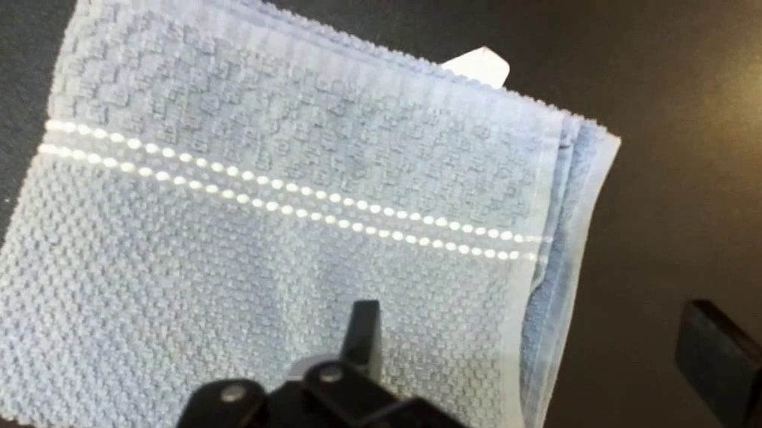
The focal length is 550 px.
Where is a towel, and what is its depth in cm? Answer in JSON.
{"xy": [278, 271], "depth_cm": 21.4}
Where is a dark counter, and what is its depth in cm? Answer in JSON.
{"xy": [660, 226], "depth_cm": 26.4}
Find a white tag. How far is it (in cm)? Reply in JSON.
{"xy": [481, 67], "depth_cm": 24.9}
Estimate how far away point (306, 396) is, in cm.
11.3
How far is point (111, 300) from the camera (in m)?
0.199
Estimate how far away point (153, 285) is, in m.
0.202
